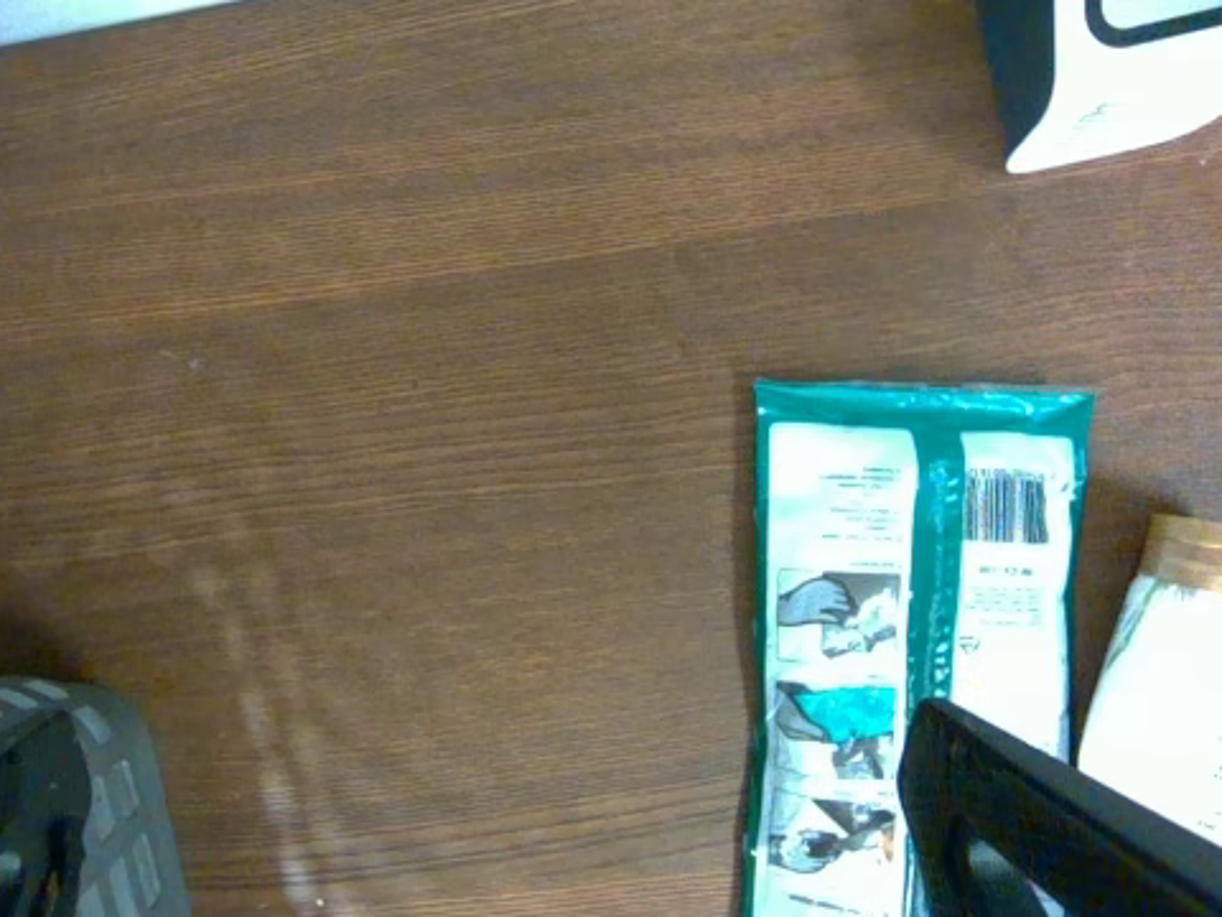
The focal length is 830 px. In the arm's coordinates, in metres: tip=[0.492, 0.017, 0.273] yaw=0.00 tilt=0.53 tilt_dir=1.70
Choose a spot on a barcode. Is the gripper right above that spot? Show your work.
Barcode: pixel (1001, 492)
Spot straight below the gripper: (541, 575)
Error right in the image ~ 0.193 m
Error up in the image ~ 0.039 m
Image right, in the arm's axes = (cos(yaw), sin(yaw)) = (cos(0.00), sin(0.00)) = (1.000, 0.000)
Image up, in the arm's axes = (-sin(yaw), cos(yaw)) = (0.000, 1.000)
Move = error right * image right + error up * image up = 0.193 * (1.000, 0.000) + 0.039 * (0.000, 1.000) = (0.193, 0.039) m
New position = tip + move = (0.492, 0.017) + (0.193, 0.039) = (0.685, 0.056) m
Distance to move = sqrt(0.193**2 + 0.039**2) = 0.197 m
Lined up (within 0.02 m)? 0.197 >= 0.02, so no
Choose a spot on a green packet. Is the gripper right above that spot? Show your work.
Green packet: pixel (917, 480)
Spot straight below the gripper: (541, 575)
Error right in the image ~ 0.158 m
Error up in the image ~ 0.044 m
Image right, in the arm's axes = (cos(yaw), sin(yaw)) = (cos(0.00), sin(0.00)) = (1.000, 0.000)
Image up, in the arm's axes = (-sin(yaw), cos(yaw)) = (0.000, 1.000)
Move = error right * image right + error up * image up = 0.158 * (1.000, 0.000) + 0.044 * (0.000, 1.000) = (0.158, 0.044) m
New position = tip + move = (0.492, 0.017) + (0.158, 0.044) = (0.650, 0.061) m
Distance to move = sqrt(0.158**2 + 0.044**2) = 0.164 m
Lined up (within 0.02 m)? 0.164 >= 0.02, so no
